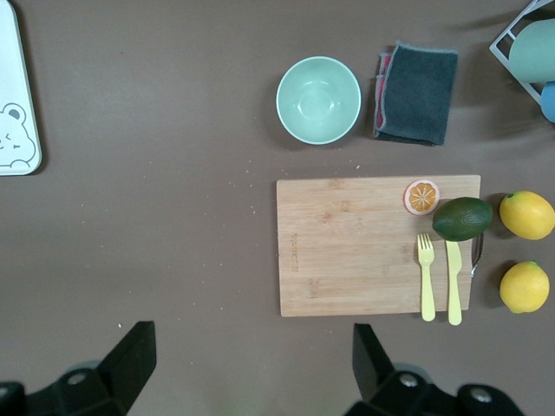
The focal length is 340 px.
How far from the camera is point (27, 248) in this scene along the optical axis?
570 millimetres

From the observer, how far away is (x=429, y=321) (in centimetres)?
57.6

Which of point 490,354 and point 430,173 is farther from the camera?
point 490,354

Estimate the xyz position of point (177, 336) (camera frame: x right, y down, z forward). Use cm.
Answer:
(-18.5, 23.1, 60.5)

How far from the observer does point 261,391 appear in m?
0.627

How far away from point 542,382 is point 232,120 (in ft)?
2.420

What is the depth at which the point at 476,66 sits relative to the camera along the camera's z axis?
0.514 m

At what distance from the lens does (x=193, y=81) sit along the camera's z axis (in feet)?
1.700

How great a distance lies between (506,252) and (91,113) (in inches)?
28.63

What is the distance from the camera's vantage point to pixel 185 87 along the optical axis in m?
0.520

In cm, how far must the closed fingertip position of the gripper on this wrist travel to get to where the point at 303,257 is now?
40.0

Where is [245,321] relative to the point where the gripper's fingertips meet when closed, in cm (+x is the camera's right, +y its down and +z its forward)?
(-5.0, 14.1, 43.5)

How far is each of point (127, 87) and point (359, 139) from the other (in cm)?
37.4

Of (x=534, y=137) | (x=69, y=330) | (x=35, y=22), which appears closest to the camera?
(x=35, y=22)

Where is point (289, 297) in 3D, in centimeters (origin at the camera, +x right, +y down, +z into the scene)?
(1.6, 15.1, 57.6)

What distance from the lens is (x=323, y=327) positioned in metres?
0.601

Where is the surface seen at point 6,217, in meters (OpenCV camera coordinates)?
(-0.460, 0.013, 0.560)

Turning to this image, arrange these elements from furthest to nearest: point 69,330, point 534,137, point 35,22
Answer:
1. point 69,330
2. point 534,137
3. point 35,22

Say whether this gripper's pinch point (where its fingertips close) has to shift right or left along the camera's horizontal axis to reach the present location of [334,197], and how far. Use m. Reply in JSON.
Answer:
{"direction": "right", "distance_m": 0.098}

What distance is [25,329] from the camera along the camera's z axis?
60.0 cm

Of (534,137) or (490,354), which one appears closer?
(534,137)

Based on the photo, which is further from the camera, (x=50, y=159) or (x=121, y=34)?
(x=50, y=159)

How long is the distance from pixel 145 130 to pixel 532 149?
624 mm

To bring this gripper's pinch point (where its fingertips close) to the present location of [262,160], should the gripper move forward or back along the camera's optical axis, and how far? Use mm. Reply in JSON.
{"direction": "forward", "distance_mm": 379}

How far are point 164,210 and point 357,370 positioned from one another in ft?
1.575

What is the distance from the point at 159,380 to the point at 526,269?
0.667 meters

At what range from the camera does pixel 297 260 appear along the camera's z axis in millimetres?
562
